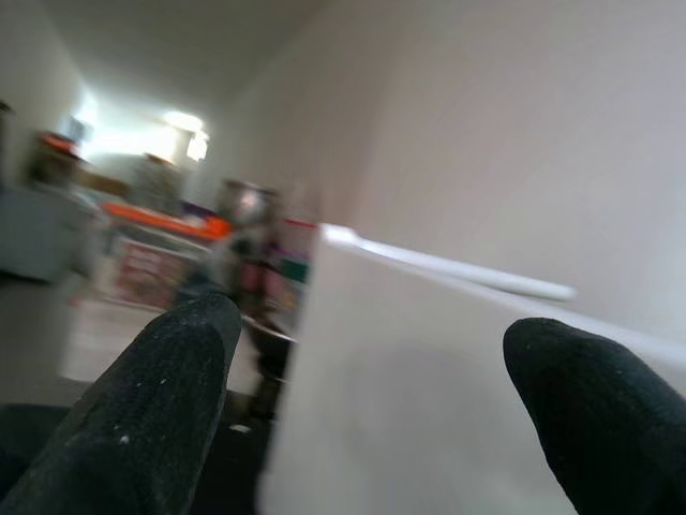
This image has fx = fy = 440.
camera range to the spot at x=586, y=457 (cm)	7.3
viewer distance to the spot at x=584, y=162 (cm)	82.1
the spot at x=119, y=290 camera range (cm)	109.6
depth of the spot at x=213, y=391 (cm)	8.0
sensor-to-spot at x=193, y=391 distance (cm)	7.1
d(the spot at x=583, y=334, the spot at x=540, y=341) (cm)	0.8
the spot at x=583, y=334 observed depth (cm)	8.4
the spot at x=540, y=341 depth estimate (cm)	8.9
